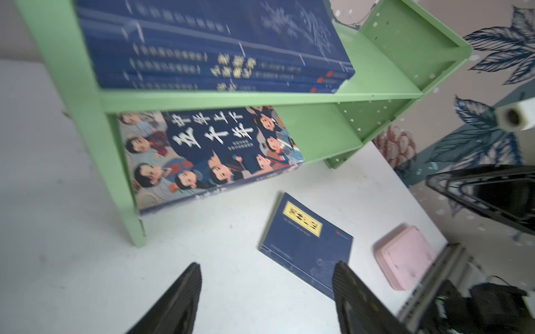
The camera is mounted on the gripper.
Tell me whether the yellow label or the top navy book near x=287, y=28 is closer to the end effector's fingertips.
top navy book

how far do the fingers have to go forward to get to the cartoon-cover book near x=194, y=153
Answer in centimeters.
15.4

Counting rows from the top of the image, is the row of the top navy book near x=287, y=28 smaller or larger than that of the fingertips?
smaller

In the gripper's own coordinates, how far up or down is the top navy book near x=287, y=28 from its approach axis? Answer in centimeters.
up by 10.8

